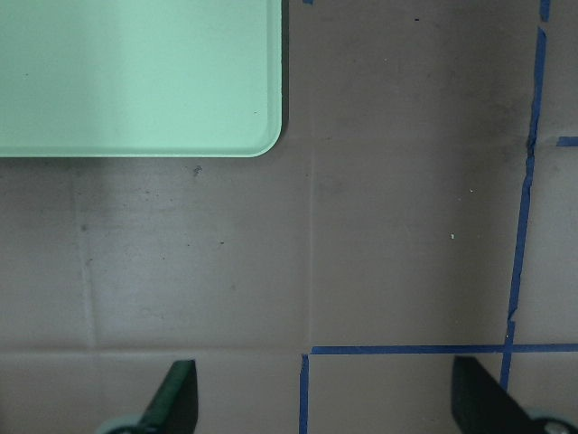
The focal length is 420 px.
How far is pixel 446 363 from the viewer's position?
0.490 m

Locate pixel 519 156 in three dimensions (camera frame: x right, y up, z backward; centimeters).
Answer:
(24.3, 6.5, -44.3)

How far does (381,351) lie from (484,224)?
18.3 cm

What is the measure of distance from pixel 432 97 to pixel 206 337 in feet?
1.171

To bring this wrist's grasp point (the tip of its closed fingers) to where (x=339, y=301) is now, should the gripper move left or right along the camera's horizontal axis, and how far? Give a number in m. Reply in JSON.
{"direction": "right", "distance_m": 0.043}

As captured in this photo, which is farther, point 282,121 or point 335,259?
point 335,259

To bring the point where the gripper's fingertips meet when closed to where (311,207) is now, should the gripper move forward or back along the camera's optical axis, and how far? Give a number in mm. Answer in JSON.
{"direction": "forward", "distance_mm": 289}

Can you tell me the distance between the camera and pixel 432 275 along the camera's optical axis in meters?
0.467

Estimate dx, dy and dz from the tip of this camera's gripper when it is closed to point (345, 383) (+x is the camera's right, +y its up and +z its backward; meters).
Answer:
(0.053, -0.136, -0.332)

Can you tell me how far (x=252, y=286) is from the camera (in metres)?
0.466

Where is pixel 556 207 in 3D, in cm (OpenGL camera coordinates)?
(29.0, 1.2, -45.4)

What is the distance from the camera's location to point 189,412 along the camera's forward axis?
0.444 feet

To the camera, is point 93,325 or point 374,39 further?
point 93,325

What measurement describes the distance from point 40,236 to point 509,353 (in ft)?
1.788

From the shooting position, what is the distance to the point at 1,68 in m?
0.411

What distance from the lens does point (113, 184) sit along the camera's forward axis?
43.9 centimetres

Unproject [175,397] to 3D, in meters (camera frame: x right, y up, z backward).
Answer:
(-0.033, -0.052, -0.121)

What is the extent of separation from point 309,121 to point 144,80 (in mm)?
169

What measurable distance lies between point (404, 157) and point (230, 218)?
194mm

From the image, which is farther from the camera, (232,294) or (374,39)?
(232,294)

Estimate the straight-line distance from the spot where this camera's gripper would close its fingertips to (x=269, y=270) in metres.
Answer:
0.304

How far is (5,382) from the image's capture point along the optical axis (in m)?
0.482

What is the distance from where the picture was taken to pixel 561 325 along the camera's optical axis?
48.3 cm

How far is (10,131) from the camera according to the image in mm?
425

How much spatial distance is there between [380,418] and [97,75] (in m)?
0.493
